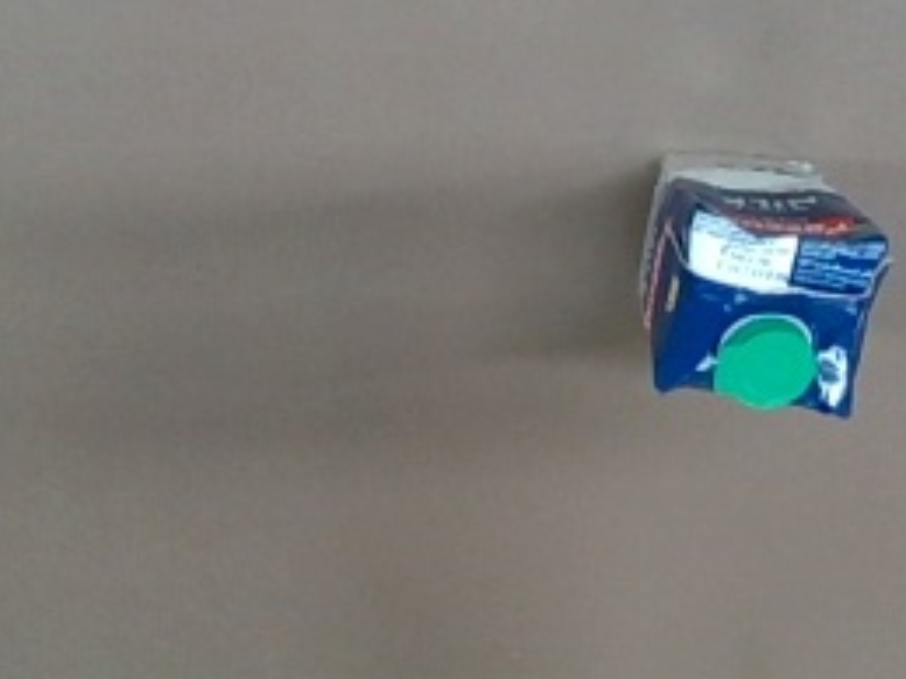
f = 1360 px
The width of the green cap is 3.2 centimetres.
As the crow flies, the small dark-blue milk carton at (757, 271) to the green cap at (767, 358) is 3.0 centimetres.
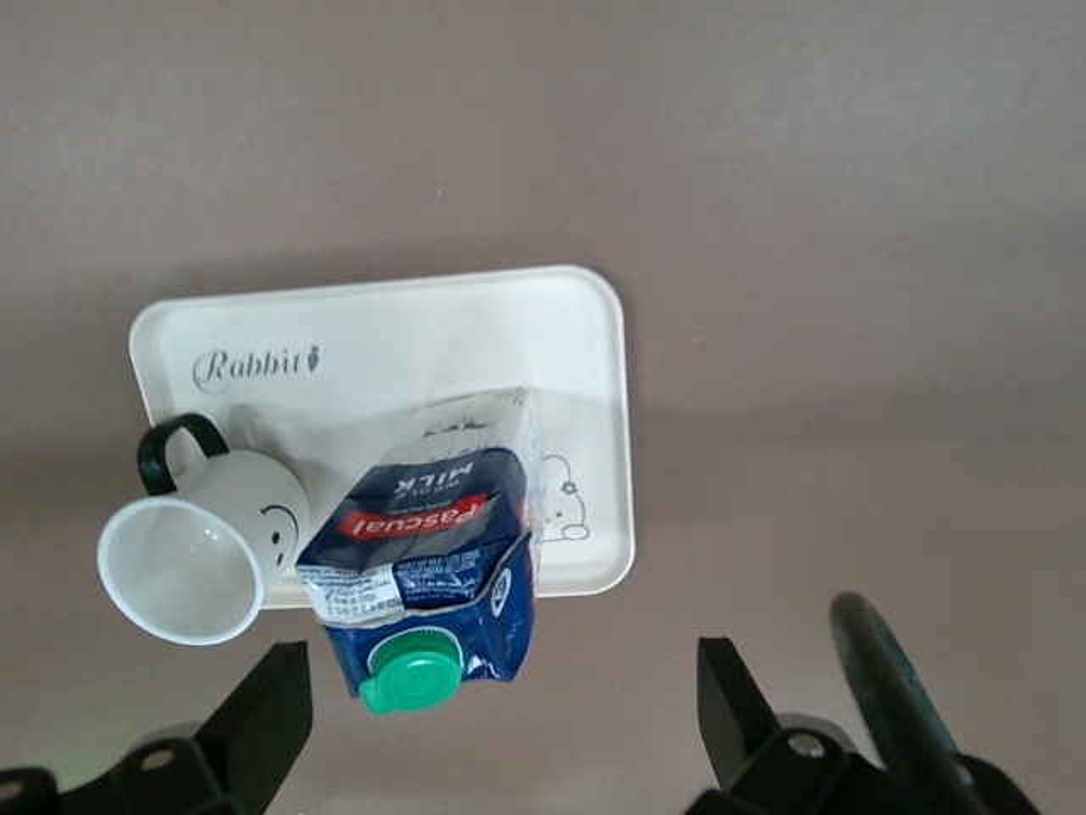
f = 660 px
The width of the cup is 8.3 centimetres.
As the crow flies, the cup at (194, 552) to the green cap at (416, 663) is 27.2 centimetres.
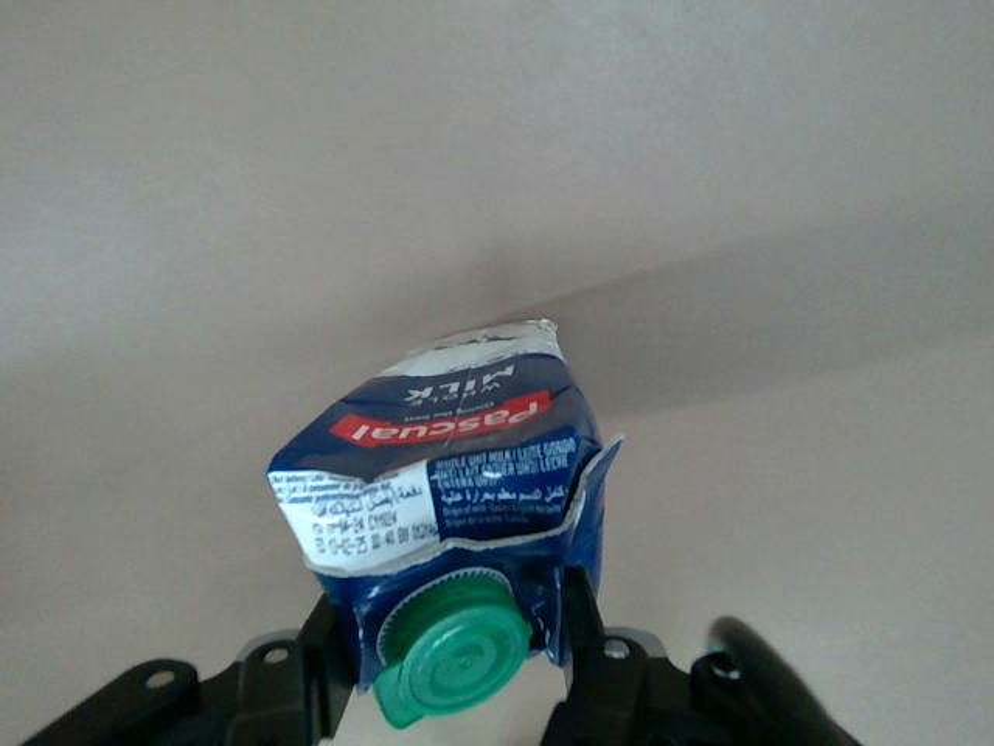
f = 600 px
As the crow flies, the small dark-blue milk carton at (440, 496) to the green cap at (454, 644) is 3.1 centimetres.
